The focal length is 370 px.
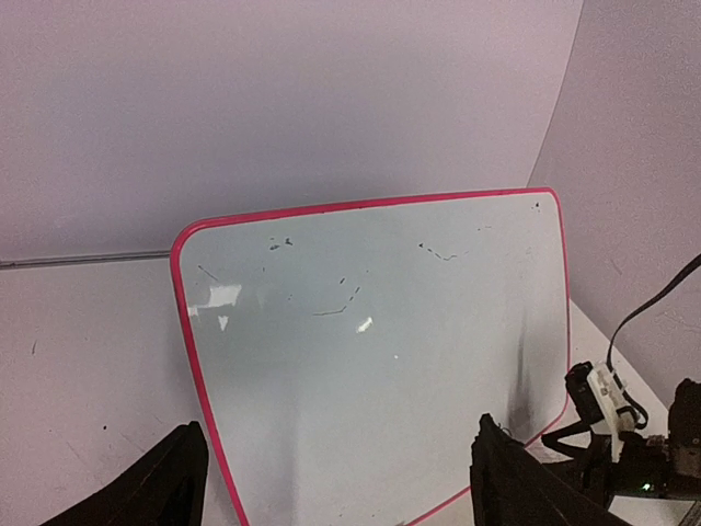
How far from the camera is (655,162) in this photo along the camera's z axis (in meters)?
0.50

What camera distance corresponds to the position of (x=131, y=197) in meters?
0.56

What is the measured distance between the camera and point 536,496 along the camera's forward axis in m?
0.06

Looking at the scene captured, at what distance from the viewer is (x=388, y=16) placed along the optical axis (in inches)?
20.01

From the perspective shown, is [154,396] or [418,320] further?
[154,396]

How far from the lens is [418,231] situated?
28.5cm

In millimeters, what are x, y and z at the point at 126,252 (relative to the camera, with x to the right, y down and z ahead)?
(-395, -7, 610)

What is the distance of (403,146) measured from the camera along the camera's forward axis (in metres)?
0.66

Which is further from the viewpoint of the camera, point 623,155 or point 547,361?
point 623,155

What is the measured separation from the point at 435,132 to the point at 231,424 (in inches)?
24.33

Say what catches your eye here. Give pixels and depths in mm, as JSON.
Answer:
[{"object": "whiteboard", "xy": [372, 372], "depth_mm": 262}]

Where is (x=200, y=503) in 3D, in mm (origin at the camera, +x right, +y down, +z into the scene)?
(-41, 72, 87)

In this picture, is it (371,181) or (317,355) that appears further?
(371,181)

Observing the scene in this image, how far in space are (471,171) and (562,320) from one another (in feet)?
1.41

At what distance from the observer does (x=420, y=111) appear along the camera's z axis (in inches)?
24.77

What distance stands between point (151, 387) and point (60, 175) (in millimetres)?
387

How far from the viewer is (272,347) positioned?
222mm

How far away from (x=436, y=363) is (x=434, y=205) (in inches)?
5.15
